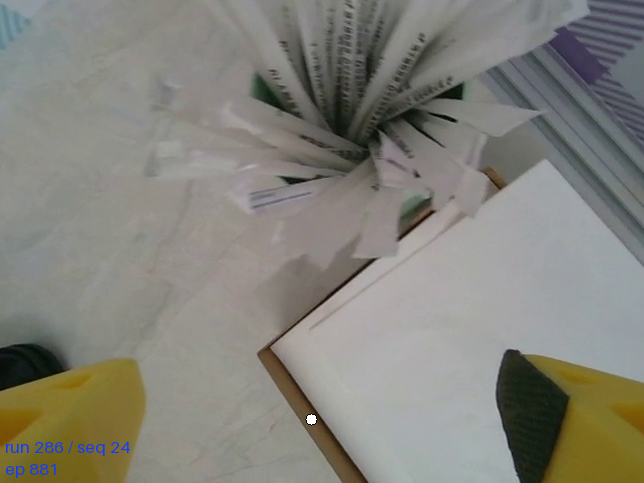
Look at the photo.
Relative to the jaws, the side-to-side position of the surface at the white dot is 0.4 centimeters left.
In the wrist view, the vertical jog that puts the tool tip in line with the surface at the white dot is 19.6 centimeters down.
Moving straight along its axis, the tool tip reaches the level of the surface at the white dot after 14.8 centimeters.
